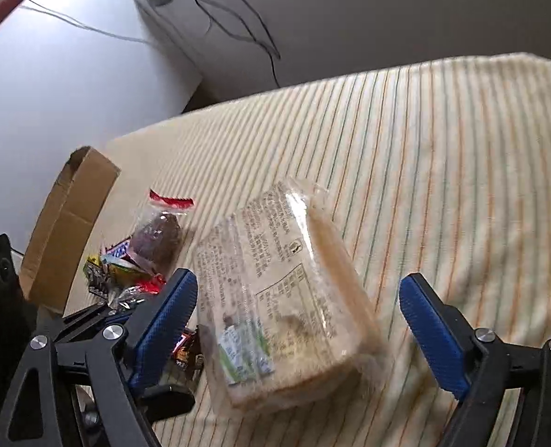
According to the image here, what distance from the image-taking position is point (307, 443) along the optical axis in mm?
112

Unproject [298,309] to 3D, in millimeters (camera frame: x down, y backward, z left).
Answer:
(35, -111, -9)

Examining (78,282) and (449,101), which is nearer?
(449,101)

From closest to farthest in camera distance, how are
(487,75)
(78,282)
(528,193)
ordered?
(528,193) < (487,75) < (78,282)

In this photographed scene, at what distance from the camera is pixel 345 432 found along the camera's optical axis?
0.106 metres

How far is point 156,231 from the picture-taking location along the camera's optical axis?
0.217 meters

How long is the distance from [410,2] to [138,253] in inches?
20.47

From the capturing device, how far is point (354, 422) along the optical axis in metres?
0.106

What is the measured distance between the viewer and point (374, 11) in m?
0.372

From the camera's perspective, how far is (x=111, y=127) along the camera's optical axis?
0.532m

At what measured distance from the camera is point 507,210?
106mm

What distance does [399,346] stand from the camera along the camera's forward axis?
11.3 cm

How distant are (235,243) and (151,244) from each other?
10.2 centimetres

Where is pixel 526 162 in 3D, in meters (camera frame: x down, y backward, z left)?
(-0.029, -0.106, -0.133)

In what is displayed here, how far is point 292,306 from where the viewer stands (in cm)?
11.3

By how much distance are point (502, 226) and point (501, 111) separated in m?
0.076

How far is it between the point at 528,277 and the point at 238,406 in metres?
0.143

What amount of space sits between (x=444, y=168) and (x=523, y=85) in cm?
9.0

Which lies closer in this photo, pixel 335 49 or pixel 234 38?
pixel 335 49

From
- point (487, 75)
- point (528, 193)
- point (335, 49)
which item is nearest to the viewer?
point (528, 193)

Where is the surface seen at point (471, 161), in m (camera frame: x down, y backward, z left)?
(-0.032, -0.127, -0.106)

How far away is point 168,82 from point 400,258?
706 mm
